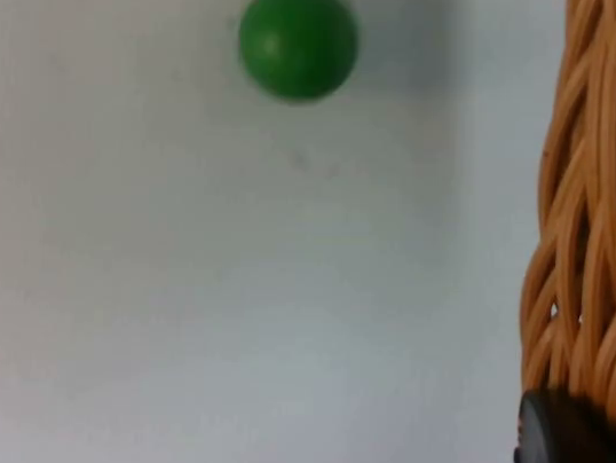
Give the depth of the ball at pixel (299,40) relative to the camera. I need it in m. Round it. That's 0.25 m.
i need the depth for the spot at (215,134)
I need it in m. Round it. It's 0.28 m away.
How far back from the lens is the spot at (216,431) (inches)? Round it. Looks like 12 in.
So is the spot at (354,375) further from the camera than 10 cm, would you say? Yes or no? Yes
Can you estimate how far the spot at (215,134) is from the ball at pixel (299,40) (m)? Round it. That's roughly 0.05 m.
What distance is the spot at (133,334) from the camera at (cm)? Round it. Estimated at 28 cm.
